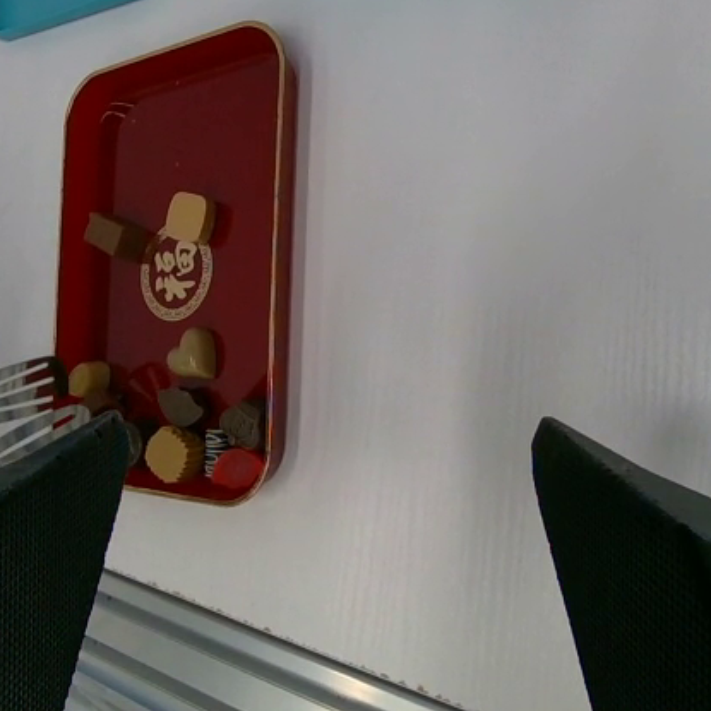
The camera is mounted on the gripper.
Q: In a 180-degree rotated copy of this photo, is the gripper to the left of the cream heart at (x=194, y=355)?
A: Yes.
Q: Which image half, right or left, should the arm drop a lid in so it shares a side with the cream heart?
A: Left.
